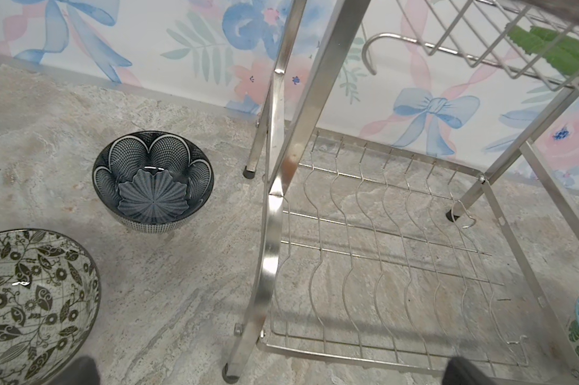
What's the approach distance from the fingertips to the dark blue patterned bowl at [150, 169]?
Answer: Roughly 30.1 centimeters.
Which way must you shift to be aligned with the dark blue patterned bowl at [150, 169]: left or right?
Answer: My answer: left.
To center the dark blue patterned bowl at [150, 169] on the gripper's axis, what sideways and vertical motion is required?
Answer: Move the gripper 13.7 centimeters to the left and 9.3 centimeters down.
